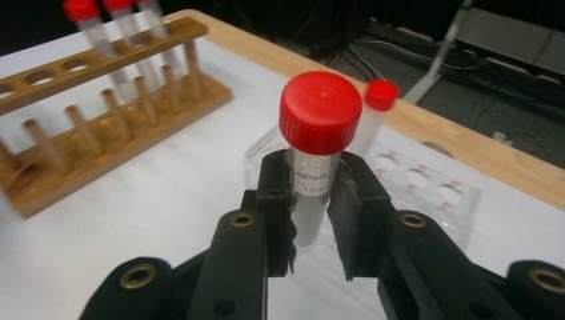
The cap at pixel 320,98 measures 0.7 inches across.
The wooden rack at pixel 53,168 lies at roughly 10.5 inches from the camera.
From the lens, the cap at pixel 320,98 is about 2.5 inches away.
